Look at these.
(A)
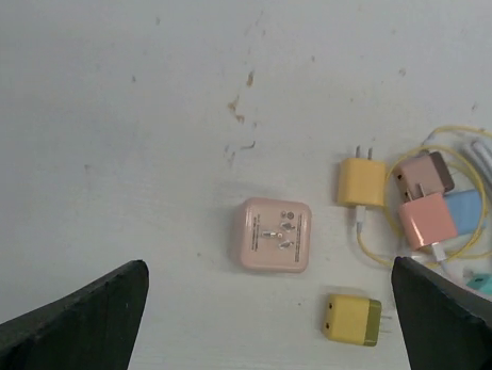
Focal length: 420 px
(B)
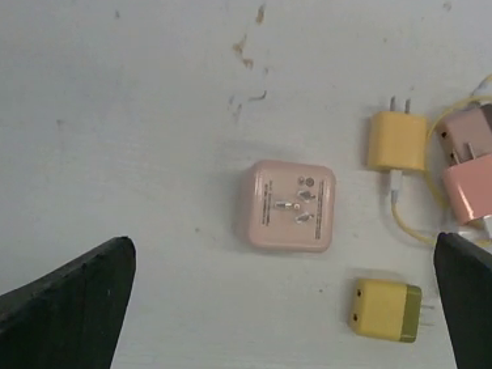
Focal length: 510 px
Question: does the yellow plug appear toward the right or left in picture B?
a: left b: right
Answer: b

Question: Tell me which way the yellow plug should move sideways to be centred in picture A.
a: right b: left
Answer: b

